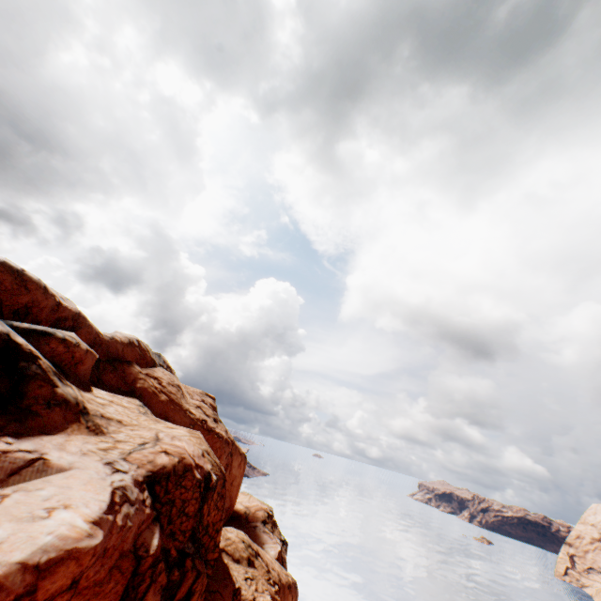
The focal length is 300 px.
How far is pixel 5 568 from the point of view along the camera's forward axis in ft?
28.4

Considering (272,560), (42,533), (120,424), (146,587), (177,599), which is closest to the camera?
(42,533)

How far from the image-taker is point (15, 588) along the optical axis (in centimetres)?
852

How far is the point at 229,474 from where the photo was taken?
36.8m

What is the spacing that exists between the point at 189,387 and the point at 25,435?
33077mm

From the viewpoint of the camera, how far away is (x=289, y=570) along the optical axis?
61969 mm

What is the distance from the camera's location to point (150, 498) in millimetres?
14672

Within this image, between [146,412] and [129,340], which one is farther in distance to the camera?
[129,340]

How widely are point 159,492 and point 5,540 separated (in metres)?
6.54

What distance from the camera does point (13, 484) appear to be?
39.1 feet

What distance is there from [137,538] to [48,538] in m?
4.32

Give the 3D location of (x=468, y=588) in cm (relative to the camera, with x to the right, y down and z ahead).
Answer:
(4267, 7327, 7650)

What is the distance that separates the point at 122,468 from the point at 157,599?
5606 millimetres

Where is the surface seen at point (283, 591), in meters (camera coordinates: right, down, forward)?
(-1.45, 24.24, 25.06)

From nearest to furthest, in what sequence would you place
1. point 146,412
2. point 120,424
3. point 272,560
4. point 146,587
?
1. point 146,587
2. point 120,424
3. point 146,412
4. point 272,560

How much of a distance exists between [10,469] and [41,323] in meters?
12.8

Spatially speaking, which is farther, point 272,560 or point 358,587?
point 358,587

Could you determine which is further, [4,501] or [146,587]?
[146,587]

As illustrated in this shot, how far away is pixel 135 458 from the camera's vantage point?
16.1m

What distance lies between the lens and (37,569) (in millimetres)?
9039

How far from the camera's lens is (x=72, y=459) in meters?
14.0

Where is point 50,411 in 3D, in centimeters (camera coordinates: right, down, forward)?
(-1323, 588, 1588)

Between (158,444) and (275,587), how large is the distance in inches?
630
